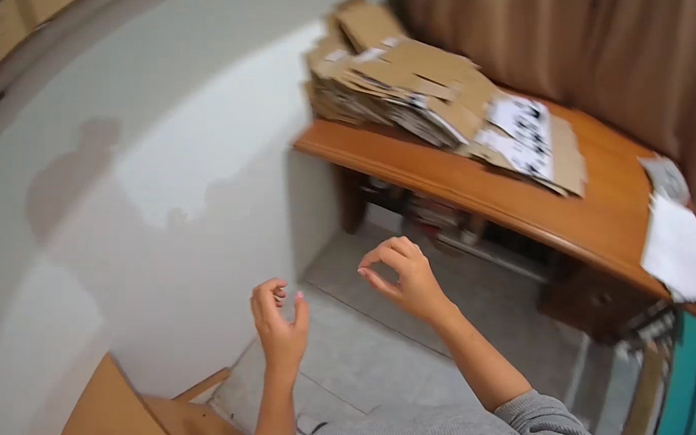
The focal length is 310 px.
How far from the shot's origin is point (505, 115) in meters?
0.969

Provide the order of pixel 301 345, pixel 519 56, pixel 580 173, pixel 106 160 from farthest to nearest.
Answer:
pixel 519 56 → pixel 580 173 → pixel 106 160 → pixel 301 345

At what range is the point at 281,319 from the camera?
0.364m

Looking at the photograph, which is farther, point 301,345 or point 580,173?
point 580,173

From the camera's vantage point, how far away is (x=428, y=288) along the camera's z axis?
363mm

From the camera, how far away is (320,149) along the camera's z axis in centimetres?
105.7

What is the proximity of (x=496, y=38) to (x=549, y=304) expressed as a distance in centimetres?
120.6

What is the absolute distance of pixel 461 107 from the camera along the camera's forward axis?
937 mm

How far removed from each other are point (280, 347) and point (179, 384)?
3.264ft

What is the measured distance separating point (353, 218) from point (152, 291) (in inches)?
41.95

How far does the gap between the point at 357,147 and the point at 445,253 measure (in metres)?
0.819

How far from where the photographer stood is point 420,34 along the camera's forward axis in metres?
1.196

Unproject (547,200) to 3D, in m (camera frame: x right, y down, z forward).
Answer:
(0.579, -0.053, 0.771)

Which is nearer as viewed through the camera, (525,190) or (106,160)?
(106,160)

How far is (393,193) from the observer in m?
1.533

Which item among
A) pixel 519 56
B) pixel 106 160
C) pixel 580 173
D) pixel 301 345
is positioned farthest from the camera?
pixel 519 56

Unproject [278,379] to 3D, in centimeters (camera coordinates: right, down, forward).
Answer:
(-9.0, 20.5, 35.0)

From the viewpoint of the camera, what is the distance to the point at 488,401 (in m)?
0.354

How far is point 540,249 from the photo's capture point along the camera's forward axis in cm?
117.2

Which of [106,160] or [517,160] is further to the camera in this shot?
[517,160]

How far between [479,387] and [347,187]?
1.206 meters

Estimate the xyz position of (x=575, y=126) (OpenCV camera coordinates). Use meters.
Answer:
(0.870, -0.359, 0.927)

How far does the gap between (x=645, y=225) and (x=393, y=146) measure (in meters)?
0.902
